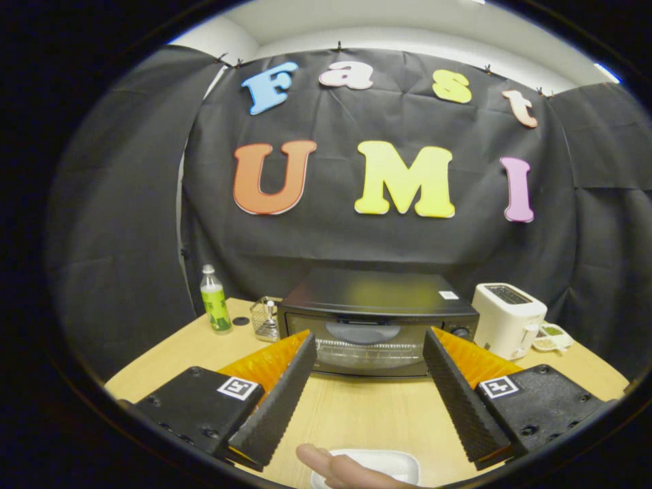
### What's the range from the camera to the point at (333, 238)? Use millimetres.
approx. 738 millimetres

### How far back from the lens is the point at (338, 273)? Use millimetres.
approx. 515 millimetres

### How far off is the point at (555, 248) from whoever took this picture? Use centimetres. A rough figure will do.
approx. 56 centimetres

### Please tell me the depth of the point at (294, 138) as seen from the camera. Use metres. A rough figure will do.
approx. 0.77 metres

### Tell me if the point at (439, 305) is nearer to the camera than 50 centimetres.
yes

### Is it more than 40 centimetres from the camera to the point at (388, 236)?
yes

